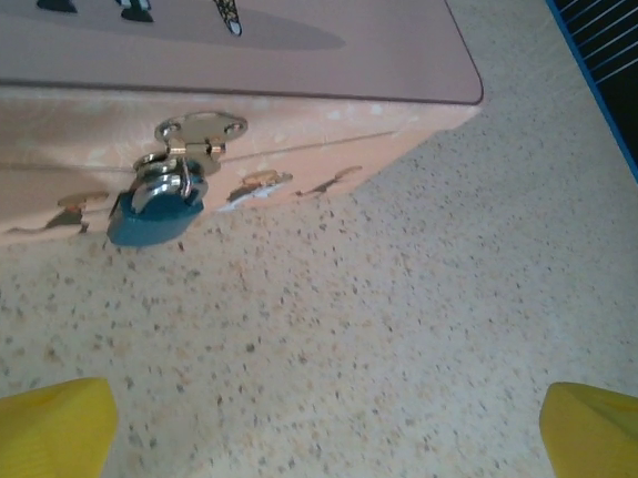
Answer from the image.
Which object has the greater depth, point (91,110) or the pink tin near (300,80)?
the pink tin near (300,80)

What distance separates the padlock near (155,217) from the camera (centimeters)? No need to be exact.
13 centimeters

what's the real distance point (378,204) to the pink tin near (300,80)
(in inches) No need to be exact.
5 inches

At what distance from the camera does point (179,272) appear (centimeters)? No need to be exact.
17 centimeters

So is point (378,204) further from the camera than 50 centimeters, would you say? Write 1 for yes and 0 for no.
0

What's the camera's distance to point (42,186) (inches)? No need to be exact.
4 inches

